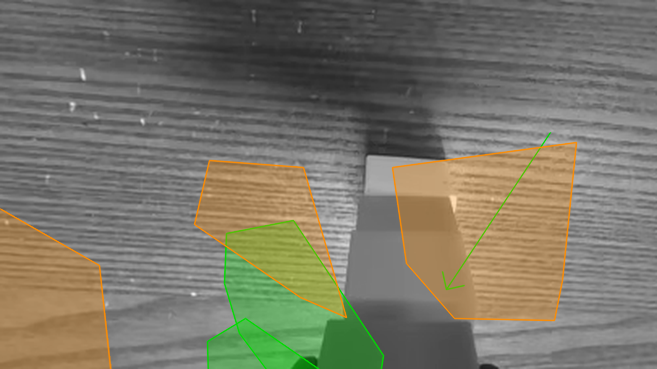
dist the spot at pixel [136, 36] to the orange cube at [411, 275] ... 0.11 m
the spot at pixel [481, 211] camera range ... 0.17 m
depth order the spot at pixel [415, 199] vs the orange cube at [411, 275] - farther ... the spot at pixel [415, 199]
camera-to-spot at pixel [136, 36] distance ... 0.16 m
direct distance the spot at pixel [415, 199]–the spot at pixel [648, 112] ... 0.08 m
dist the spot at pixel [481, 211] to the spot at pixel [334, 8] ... 0.08 m
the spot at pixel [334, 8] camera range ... 0.15 m
